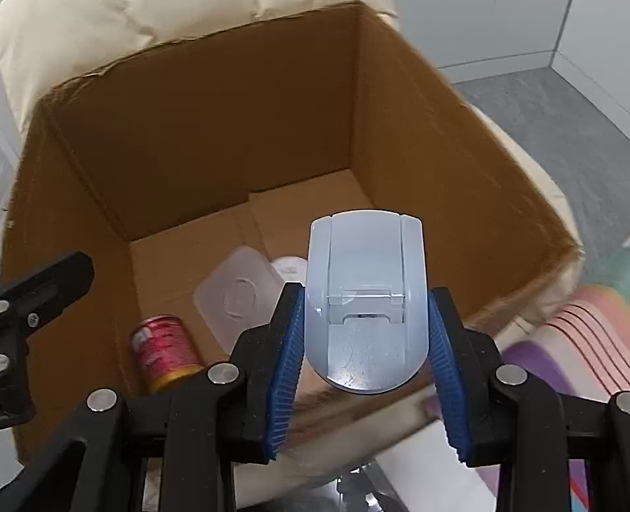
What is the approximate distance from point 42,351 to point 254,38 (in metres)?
0.277

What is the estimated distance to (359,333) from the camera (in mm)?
122

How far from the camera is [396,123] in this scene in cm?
32.9

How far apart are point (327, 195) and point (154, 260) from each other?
20.9 cm

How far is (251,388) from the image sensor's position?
0.268 ft

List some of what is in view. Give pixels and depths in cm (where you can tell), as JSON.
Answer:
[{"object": "open cardboard box", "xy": [201, 119], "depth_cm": 34.4}, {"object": "clear square lid", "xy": [237, 295]}, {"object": "red can", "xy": [164, 348], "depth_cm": 32.1}]

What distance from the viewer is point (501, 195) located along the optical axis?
22.6 cm

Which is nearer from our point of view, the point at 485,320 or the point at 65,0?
the point at 485,320

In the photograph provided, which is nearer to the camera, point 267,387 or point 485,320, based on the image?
point 267,387

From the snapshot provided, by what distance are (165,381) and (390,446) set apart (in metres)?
0.183

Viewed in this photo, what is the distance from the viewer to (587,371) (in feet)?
0.962

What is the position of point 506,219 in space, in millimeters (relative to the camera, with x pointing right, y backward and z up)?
(116, -230, 20)

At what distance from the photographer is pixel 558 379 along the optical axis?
0.967ft

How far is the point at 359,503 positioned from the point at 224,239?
533mm

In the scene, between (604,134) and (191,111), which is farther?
(604,134)

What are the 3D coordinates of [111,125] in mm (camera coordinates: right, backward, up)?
(-179, -308, 104)

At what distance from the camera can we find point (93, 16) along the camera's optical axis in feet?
1.168

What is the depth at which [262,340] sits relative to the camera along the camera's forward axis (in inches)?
3.83
